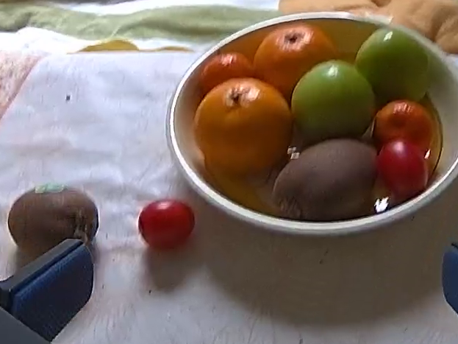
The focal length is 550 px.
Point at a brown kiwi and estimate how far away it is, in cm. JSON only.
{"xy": [330, 179], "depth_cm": 29.9}
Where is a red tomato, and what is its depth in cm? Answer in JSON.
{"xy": [167, 222], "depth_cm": 31.2}
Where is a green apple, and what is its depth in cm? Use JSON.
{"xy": [334, 96], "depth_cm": 33.2}
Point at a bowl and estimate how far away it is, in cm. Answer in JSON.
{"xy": [448, 93], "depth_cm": 36.2}
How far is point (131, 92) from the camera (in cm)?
43.5
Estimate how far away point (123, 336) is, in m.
0.285
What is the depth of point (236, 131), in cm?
32.5
